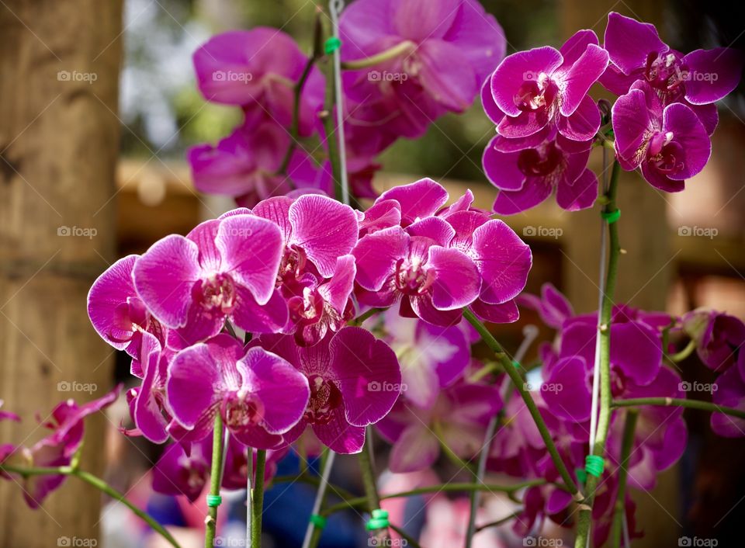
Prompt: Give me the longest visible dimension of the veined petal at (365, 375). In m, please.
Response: 0.050

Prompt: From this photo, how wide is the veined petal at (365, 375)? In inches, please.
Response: 1.3

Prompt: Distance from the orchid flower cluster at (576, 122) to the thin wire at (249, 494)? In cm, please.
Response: 26.7

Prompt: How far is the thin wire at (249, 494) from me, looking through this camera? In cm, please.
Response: 58.7

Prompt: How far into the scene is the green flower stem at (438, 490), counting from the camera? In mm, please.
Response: 714

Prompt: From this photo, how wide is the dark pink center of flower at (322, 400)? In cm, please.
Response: 1.6

